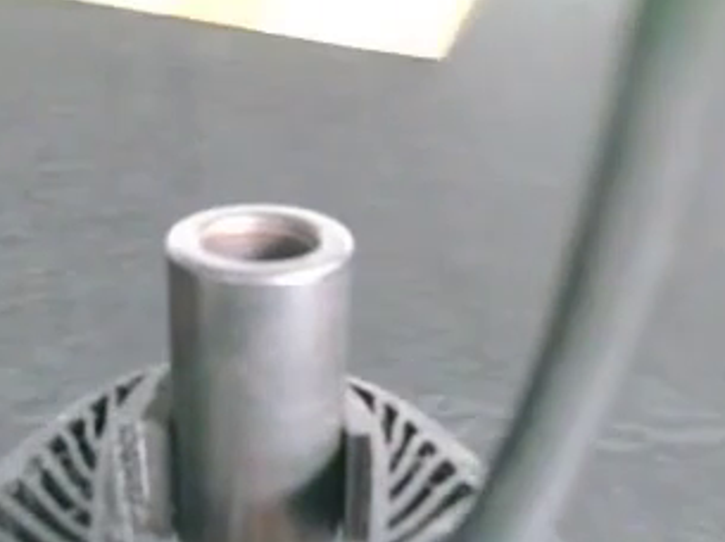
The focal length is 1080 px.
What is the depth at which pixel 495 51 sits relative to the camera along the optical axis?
19.45 inches

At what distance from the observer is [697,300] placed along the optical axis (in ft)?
1.36

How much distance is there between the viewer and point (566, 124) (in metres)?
0.47

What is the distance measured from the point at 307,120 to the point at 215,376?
0.33m

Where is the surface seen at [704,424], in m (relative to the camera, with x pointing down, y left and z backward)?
(0.050, -0.113, -0.372)

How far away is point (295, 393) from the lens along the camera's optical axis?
106 mm

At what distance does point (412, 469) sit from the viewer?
10.6cm

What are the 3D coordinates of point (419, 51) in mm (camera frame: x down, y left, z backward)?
(-94, -24, -460)

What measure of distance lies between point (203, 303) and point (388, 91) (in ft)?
1.17

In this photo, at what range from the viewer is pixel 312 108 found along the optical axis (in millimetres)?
427

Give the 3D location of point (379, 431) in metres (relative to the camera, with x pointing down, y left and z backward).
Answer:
(0.016, -0.002, -0.111)

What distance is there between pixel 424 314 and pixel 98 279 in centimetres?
10.9

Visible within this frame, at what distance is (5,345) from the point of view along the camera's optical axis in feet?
1.03

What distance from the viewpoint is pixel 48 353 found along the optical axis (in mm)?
318

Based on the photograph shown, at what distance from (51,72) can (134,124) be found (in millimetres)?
40

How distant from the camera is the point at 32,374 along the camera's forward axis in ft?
1.02

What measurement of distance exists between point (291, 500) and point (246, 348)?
18mm
